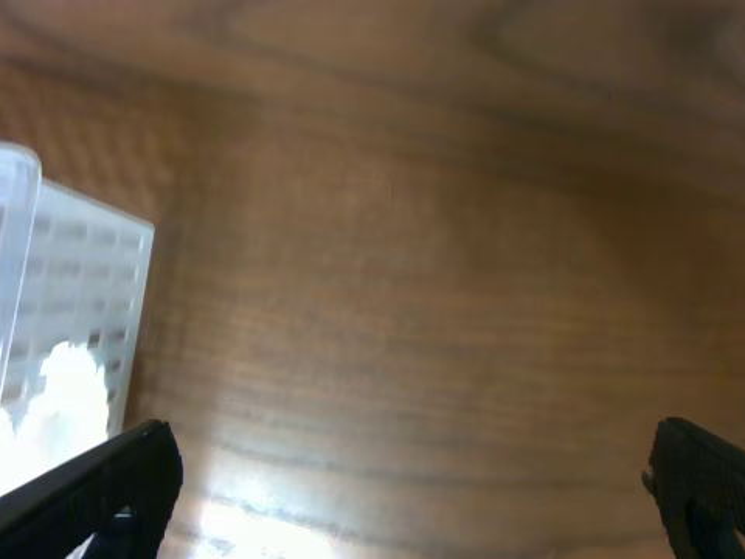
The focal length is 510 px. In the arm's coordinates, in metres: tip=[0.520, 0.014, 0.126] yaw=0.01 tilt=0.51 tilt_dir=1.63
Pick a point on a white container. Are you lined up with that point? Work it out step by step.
White container: pixel (31, 255)
Where the gripper would land: (413, 378)
Gap right in the picture ≈ -0.120 m
Gap up in the picture ≈ 0.045 m
Picture right, in the arm's axes = (cos(yaw), sin(yaw)) = (cos(0.01), sin(0.01)) = (1.000, 0.010)
Picture up, in the arm's axes = (-sin(yaw), cos(yaw)) = (-0.010, 1.000)
Move = gap right · picture right + gap up · picture up = -0.120 · (1.000, 0.010) + 0.045 · (-0.010, 1.000) = (-0.120, 0.044) m
Target = tip + move = (0.520, 0.014) + (-0.120, 0.044) = (0.400, 0.058) m
Length of the move = √((-0.120)² + 0.044²) = 0.128 m
Lined up (within 0.02 m)? 0.128 ≥ 0.02, so no
